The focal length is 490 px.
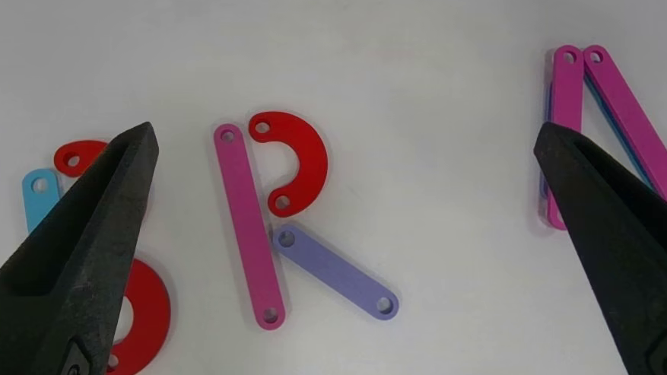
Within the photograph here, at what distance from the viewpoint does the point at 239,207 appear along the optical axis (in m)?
0.303

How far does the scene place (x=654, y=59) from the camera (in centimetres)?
36.5

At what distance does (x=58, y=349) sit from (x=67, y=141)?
0.274 meters

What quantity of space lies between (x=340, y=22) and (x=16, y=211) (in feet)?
0.802

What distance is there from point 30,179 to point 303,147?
0.167 meters

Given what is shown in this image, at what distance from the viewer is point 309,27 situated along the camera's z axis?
0.339 metres

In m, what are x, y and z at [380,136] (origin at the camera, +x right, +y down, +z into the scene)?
(0.031, -0.034, 0.328)

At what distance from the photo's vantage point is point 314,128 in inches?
12.76

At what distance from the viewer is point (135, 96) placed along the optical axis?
315mm

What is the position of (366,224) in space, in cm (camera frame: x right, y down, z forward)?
(2.0, 2.3, 31.5)

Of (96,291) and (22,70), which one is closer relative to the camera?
(96,291)

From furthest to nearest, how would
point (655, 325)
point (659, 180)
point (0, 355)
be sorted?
1. point (659, 180)
2. point (655, 325)
3. point (0, 355)

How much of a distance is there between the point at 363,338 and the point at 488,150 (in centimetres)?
14.9

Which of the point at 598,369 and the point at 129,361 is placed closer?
the point at 129,361

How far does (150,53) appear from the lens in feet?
1.059

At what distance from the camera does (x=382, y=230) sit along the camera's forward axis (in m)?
0.315

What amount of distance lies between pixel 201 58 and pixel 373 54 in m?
0.119

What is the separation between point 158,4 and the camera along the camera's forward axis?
0.331m

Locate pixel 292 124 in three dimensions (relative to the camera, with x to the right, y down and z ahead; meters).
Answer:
(-0.027, -0.042, 0.319)

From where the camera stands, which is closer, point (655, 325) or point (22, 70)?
point (655, 325)

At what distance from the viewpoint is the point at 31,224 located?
0.922ft

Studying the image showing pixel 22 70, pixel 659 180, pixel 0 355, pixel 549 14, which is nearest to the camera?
pixel 0 355
